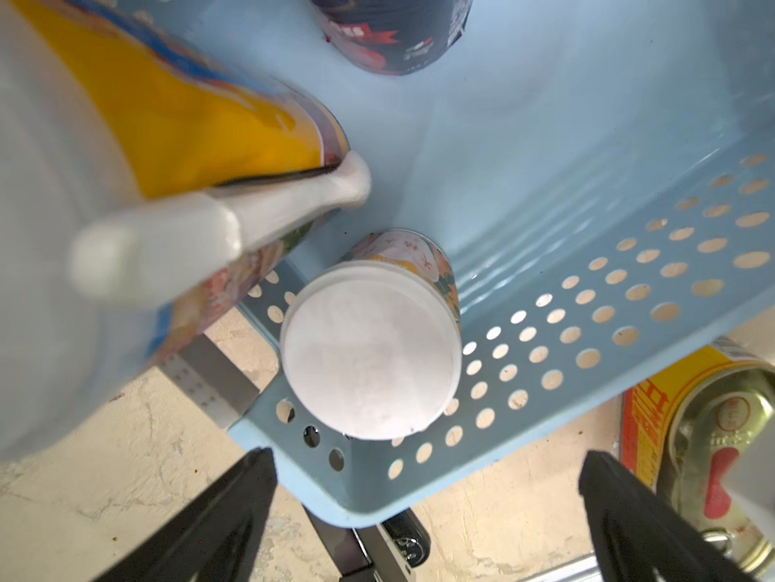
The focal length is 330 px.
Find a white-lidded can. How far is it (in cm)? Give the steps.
Pixel: (370, 353)
Edges: (280, 345), (459, 328)
Apparent size = √((459 - 280)² + (345 - 328)²) = 180 px
Actual size ≈ 6.2 cm
Depth = focal length × actual size / apparent size = 330 × 6.2 / 180 = 11.4 cm
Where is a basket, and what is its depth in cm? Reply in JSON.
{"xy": [636, 282], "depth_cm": 13.5}
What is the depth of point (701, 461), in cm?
16.9
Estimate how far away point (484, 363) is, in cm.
15.7
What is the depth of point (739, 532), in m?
0.18
